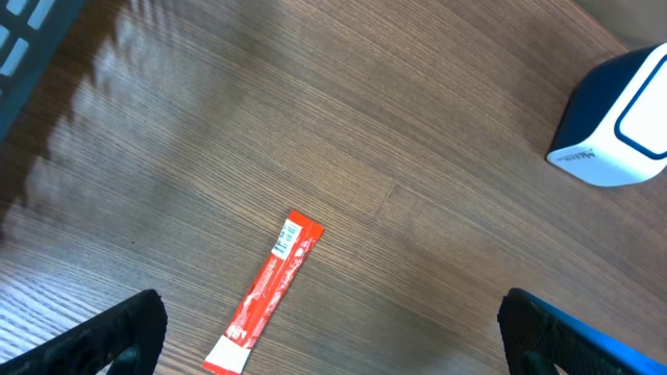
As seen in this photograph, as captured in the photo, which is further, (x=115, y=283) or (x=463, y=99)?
(x=463, y=99)

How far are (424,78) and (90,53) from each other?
301mm

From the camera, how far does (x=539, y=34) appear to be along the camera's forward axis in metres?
0.371

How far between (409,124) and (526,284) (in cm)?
22.0

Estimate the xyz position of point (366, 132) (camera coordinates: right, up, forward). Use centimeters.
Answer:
(3.1, 5.4, 32.8)

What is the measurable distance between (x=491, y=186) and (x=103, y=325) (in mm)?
361

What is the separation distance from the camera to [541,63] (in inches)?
14.65

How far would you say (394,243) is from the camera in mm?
335

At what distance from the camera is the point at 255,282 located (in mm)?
306

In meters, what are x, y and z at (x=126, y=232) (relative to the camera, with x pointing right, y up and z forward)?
(-0.175, -0.037, 0.283)

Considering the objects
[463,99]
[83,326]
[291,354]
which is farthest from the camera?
[463,99]

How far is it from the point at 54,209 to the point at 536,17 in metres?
0.506

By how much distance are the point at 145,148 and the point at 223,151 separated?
6.4 centimetres

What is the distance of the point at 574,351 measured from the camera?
67 mm

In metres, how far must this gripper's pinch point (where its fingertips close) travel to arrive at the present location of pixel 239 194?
0.226

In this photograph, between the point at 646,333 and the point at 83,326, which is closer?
the point at 83,326

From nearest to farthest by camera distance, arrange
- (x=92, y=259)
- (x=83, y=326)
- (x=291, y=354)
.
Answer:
1. (x=83, y=326)
2. (x=92, y=259)
3. (x=291, y=354)

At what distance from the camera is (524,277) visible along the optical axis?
1.208 feet

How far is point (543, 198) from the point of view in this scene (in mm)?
373

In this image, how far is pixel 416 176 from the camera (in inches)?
13.38

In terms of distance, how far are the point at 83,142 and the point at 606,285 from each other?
559 mm

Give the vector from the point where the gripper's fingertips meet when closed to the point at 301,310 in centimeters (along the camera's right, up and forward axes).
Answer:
(-2.9, -8.1, 22.0)

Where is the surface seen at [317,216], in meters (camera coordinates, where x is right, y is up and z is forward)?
(-0.016, -0.026, 0.318)

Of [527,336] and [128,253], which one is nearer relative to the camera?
[527,336]

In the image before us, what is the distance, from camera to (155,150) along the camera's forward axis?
288 mm

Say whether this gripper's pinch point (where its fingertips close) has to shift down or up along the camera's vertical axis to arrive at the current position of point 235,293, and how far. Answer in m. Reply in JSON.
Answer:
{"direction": "down", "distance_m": 0.060}

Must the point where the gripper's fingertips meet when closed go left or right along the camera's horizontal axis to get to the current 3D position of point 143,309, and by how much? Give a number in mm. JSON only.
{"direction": "left", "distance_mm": 48}
